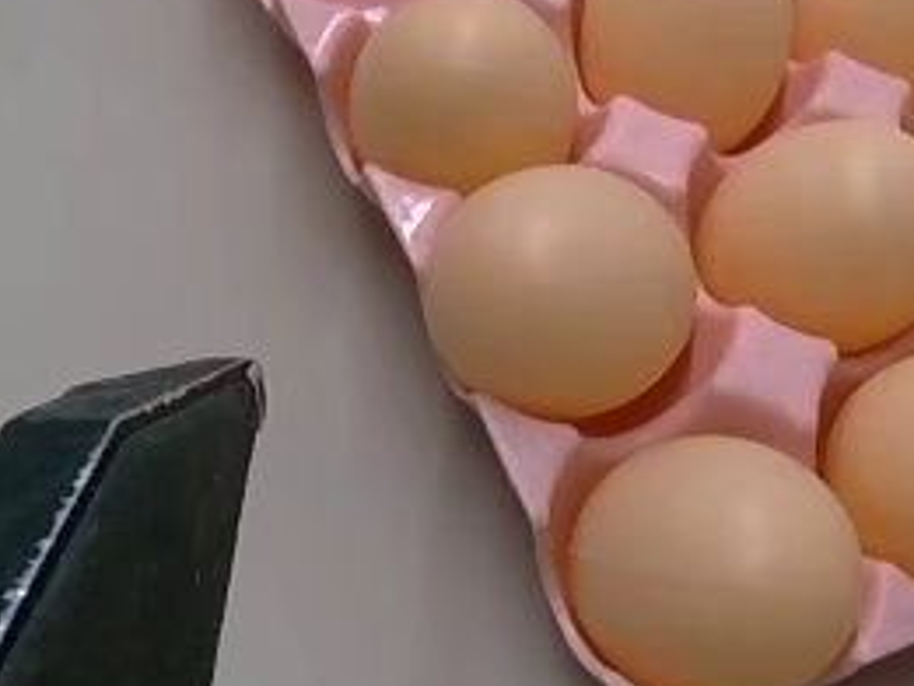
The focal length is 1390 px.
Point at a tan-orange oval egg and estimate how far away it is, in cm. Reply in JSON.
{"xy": [712, 551], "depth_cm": 18.9}
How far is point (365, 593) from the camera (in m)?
0.219
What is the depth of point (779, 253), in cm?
22.5
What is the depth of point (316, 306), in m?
0.251
